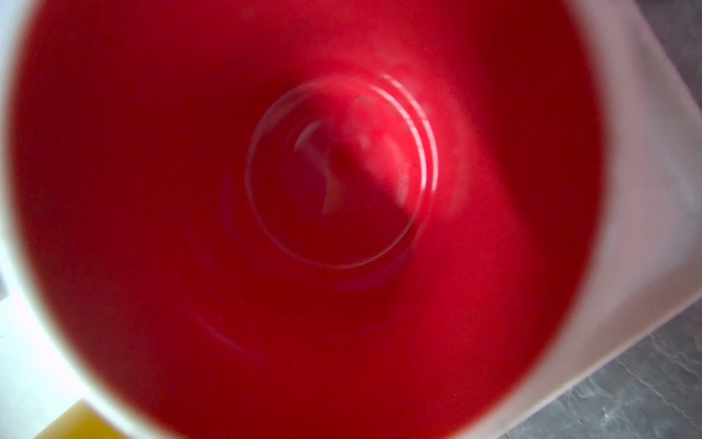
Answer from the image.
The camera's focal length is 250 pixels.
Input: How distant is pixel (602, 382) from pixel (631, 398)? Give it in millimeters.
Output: 19 mm
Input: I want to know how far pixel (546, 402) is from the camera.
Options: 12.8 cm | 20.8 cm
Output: 12.8 cm
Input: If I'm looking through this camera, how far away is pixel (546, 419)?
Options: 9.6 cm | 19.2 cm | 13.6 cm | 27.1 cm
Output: 13.6 cm
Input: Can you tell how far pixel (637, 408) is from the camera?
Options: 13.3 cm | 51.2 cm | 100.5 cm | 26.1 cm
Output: 13.3 cm
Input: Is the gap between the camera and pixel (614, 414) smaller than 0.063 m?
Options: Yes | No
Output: No
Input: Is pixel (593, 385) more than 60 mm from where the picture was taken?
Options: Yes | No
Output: Yes
